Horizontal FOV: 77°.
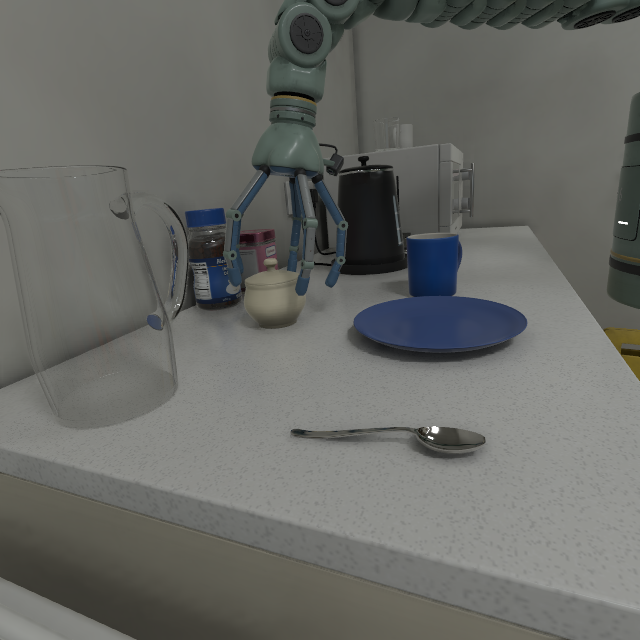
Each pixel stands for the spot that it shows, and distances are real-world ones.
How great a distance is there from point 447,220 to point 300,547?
100.0 centimetres

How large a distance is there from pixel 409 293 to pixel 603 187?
112.1 centimetres

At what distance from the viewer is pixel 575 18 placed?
583mm

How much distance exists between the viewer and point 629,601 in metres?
0.170

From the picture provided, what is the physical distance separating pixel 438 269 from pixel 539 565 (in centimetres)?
47.6

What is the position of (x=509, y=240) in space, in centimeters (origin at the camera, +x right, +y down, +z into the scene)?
(54.3, -22.8, 115.6)

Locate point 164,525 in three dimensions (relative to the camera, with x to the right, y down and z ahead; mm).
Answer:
(-107, 142, 278)

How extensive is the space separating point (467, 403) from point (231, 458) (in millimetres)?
193

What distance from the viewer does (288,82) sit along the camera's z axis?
0.475m

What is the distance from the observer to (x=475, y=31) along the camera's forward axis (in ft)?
4.416

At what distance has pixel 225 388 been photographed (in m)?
0.399

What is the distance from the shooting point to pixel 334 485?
0.831ft

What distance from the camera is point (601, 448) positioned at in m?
0.265

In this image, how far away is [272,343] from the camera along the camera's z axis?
1.673 ft

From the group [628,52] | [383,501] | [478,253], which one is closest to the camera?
[383,501]

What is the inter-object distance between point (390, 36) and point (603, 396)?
1.552m

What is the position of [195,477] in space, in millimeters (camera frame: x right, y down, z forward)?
(-84, 106, 272)

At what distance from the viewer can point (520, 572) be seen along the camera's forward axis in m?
0.187

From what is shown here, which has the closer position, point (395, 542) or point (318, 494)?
point (395, 542)

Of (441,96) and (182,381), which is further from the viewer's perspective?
(441,96)

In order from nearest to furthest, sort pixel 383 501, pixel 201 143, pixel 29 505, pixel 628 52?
pixel 383 501
pixel 29 505
pixel 201 143
pixel 628 52

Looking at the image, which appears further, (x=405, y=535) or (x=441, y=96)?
(x=441, y=96)

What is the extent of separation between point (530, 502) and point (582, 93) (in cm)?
153.0
